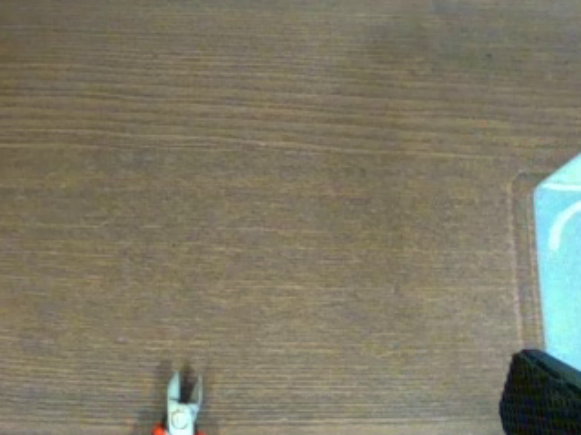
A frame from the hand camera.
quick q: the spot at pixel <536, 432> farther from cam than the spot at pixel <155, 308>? Nope.
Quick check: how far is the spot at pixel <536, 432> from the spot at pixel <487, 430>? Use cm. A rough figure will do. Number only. 23
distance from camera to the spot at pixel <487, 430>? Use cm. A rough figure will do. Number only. 30
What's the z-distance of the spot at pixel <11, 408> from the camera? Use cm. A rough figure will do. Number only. 29
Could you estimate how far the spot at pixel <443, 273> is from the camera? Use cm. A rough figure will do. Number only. 32
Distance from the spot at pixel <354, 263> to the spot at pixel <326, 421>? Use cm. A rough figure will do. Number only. 8
